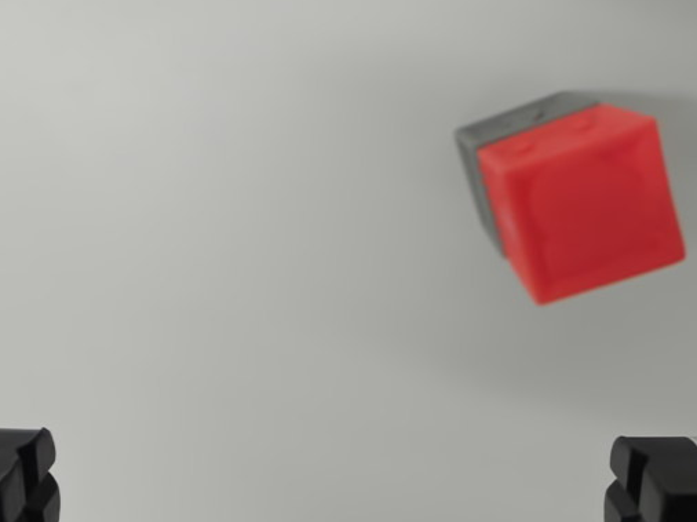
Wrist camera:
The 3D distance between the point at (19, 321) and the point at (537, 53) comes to 0.300 m.
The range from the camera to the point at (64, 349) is 0.380 m.
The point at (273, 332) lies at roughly 0.377 m from the camera.
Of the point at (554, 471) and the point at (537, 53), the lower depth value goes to the point at (537, 53).
